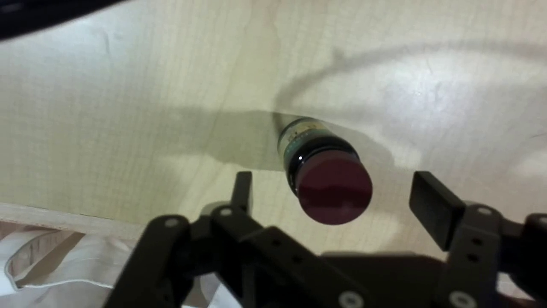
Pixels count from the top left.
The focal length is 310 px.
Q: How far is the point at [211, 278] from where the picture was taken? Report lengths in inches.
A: About 11.9 in
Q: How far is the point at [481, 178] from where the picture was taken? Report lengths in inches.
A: About 10.9 in
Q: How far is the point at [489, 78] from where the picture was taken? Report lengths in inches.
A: About 9.9 in
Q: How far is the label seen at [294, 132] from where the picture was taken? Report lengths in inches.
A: About 8.6 in
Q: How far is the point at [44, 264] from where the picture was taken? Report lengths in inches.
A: About 10.3 in
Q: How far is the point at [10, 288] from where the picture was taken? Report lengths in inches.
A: About 9.0 in
